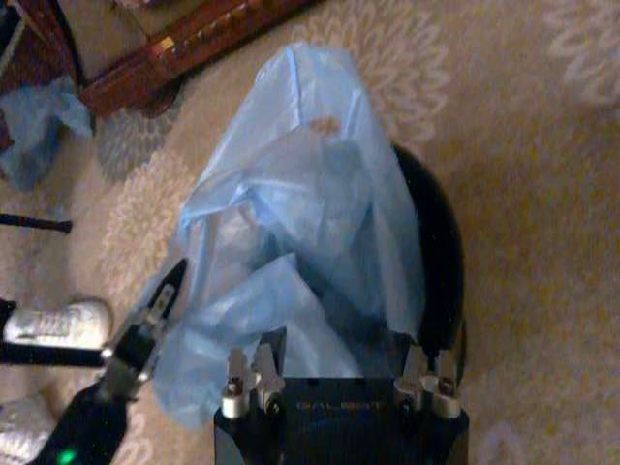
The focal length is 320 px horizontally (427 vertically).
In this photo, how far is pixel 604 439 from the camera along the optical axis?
373 mm

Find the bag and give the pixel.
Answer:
(292, 252)

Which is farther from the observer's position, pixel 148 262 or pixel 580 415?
pixel 148 262

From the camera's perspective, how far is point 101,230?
0.888 m

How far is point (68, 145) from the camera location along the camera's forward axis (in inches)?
42.81

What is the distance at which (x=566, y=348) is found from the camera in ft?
1.341

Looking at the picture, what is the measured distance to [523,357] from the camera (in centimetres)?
42.3

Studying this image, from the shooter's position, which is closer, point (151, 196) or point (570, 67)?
point (570, 67)

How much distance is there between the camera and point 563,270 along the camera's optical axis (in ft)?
1.414

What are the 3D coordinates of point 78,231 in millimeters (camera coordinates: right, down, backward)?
(-694, -19, -928)

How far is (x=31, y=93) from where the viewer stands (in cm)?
100.9

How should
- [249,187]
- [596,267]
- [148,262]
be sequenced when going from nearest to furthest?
[249,187], [596,267], [148,262]

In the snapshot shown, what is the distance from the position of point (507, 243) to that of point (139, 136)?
3.196 ft

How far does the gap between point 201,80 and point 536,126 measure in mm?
808

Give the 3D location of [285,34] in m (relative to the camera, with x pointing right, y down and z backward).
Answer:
(-0.070, -0.390, -0.797)

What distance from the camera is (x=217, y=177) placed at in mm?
309

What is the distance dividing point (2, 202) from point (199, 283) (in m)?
1.328

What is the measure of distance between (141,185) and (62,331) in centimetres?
33.0
